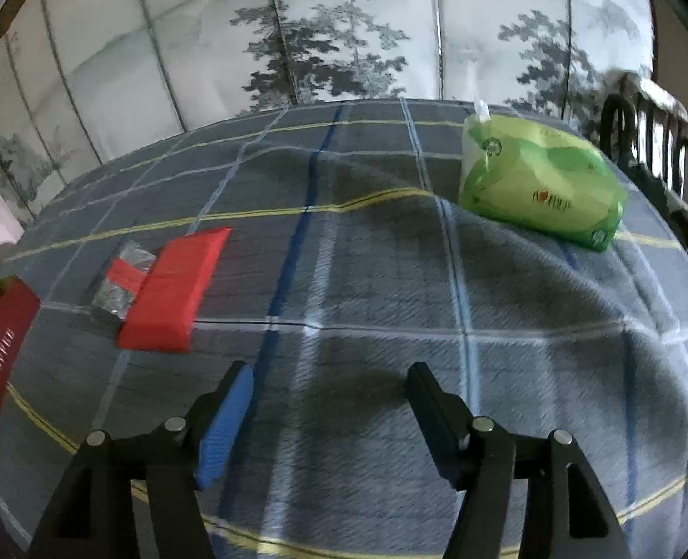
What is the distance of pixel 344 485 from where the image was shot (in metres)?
0.100

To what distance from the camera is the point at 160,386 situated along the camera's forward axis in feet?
0.441

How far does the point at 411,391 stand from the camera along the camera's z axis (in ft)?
0.361

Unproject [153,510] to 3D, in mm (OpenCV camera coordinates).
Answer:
(-40, 50, 38)

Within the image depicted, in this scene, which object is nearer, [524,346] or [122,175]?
[524,346]

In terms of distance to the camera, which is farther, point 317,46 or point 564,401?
point 317,46

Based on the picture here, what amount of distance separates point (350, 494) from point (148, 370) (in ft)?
0.436

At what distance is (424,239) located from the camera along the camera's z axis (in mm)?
182

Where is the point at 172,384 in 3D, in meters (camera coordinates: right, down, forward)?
(-0.095, 0.058, 0.135)

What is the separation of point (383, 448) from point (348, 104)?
502 mm

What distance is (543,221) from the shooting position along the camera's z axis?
18.0 cm

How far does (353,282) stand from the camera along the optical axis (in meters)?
0.170

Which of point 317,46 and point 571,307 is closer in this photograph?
point 571,307

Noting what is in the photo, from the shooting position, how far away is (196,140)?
44.6 cm

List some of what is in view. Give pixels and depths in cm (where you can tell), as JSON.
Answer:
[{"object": "pale screen", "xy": [334, 30]}, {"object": "silvery packet", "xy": [122, 282], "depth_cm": 15.9}]

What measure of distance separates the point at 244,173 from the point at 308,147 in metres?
0.086

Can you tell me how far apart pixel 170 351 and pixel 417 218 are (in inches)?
7.02

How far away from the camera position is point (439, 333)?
14.1cm
